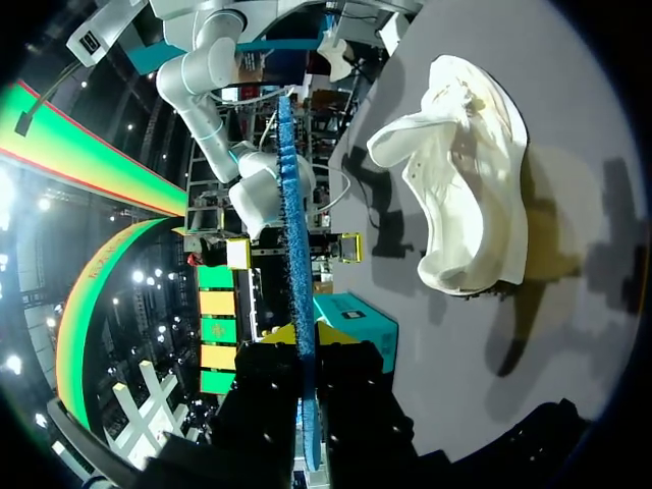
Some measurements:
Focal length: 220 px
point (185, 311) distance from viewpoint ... 5.57 meters
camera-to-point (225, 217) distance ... 2.37 meters
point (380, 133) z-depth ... 0.15 meters
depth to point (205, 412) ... 4.56 meters
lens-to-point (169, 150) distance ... 4.48 meters
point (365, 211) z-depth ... 0.61 meters
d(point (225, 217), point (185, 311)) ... 5.03 meters
